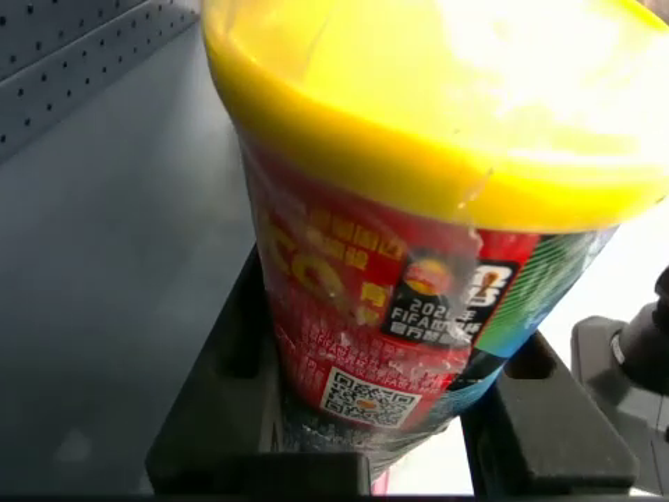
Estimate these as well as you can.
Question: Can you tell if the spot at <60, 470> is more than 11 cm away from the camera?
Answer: Yes.

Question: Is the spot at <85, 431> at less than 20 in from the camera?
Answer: Yes.

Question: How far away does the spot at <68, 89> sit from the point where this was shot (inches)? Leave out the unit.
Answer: 14.5

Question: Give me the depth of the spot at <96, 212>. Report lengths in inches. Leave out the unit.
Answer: 11.8

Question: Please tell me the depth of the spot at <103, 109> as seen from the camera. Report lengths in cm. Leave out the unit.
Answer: 38.5

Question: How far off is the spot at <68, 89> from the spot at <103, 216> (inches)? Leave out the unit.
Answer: 5.6

